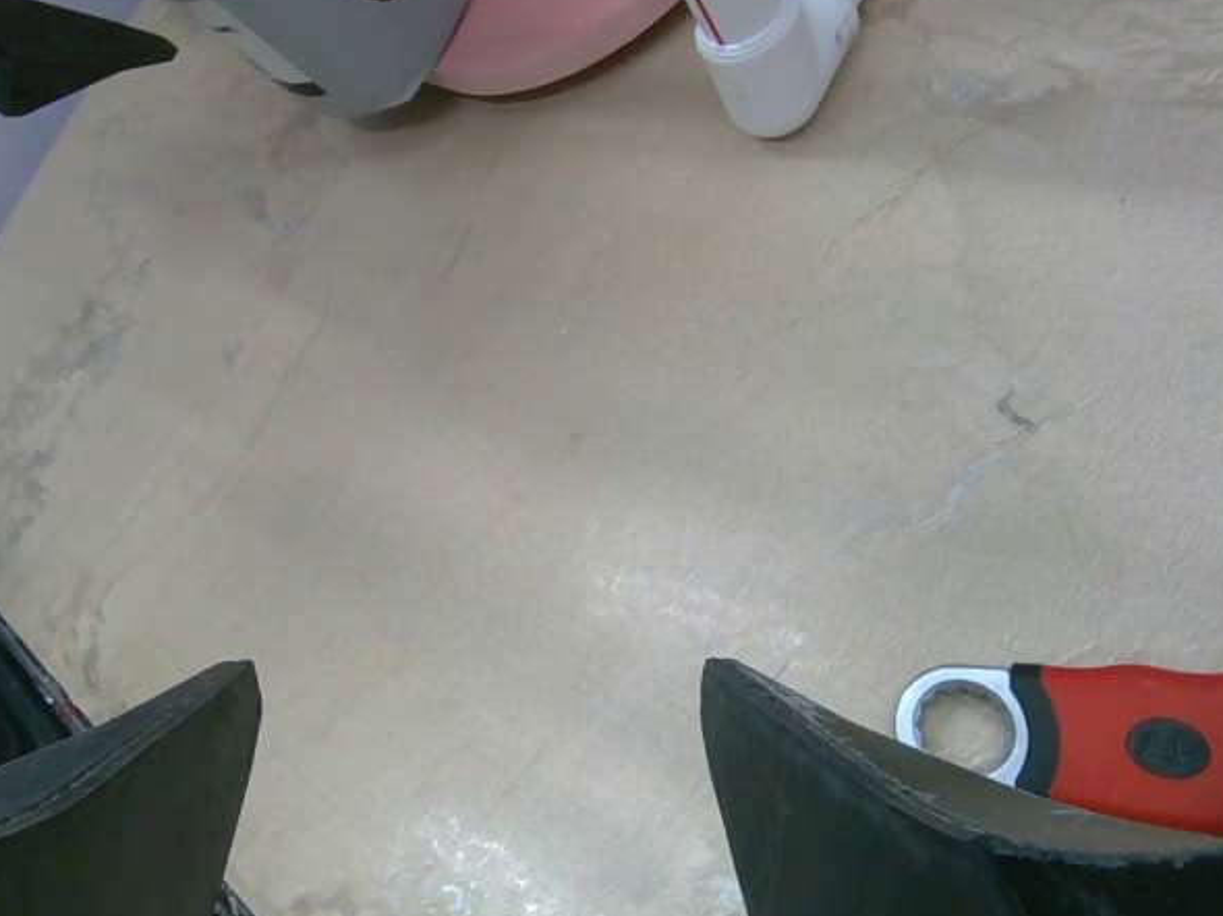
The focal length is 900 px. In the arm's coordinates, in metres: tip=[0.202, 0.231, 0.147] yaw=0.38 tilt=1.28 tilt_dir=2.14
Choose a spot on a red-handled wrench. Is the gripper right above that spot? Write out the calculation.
Red-handled wrench: pixel (1168, 740)
Where the gripper would land: (746, 768)
Offset right in the picture ≈ 0.097 m
Offset up in the picture ≈ -0.005 m (measured in the arm's xy plane; from this camera angle, the point appears above the landing spot)
Picture right, in the arm's axes = (cos(yaw), sin(yaw)) = (cos(0.38), sin(0.38)) = (0.929, 0.371)
Picture up, in the arm's axes = (-sin(yaw), cos(yaw)) = (-0.371, 0.929)
Move = offset right × picture right + offset up × picture up = 0.097 × (0.929, 0.371) + (-0.005) × (-0.371, 0.929) = (0.092, 0.031) m
Goal = tip + move = (0.202, 0.231) + (0.092, 0.031) = (0.294, 0.262) m
Length of the move = √(0.092² + 0.031²) = 0.097 m
Lined up (within 0.02 m)? 0.097 ≥ 0.02, so no
